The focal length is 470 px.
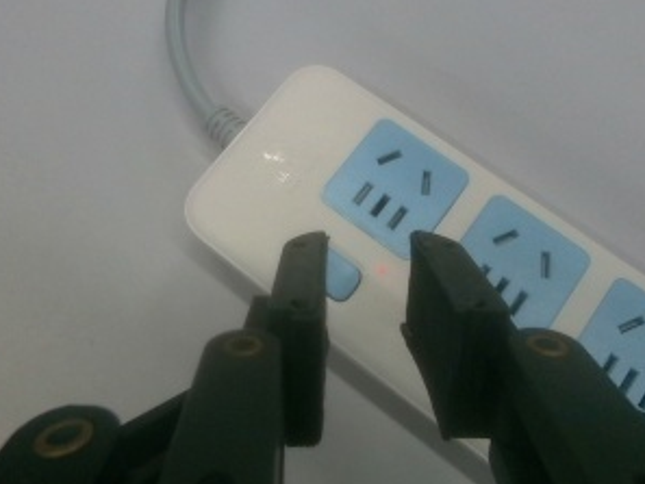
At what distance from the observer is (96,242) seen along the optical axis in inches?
6.84

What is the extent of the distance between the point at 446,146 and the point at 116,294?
124 mm

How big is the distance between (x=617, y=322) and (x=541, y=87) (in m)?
0.10

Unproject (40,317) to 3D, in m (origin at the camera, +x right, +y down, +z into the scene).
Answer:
(-0.100, 0.027, 0.168)

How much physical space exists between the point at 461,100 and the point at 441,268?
0.12 meters

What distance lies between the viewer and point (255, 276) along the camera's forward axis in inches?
5.49

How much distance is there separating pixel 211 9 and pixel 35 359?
0.496 feet

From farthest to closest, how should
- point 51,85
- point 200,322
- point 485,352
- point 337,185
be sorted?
point 51,85 > point 200,322 > point 337,185 > point 485,352

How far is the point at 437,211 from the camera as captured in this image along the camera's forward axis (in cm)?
14.2

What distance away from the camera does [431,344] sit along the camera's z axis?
87mm

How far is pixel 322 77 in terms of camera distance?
0.509 feet

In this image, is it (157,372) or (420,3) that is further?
(420,3)

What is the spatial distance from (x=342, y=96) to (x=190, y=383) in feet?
0.36

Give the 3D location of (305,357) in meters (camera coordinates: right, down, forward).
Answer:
(-0.003, 0.018, 0.076)

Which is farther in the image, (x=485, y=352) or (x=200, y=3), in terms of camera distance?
(x=200, y=3)

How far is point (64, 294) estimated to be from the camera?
17.0 cm

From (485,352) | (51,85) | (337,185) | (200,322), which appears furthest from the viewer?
(51,85)

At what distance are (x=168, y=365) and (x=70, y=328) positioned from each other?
0.04m

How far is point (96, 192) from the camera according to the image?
0.18 m

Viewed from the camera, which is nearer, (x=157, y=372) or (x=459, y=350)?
(x=459, y=350)

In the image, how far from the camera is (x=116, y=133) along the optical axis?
0.18m

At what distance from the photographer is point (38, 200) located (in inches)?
7.00

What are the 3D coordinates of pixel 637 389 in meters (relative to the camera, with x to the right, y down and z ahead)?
(0.087, 0.041, 0.128)
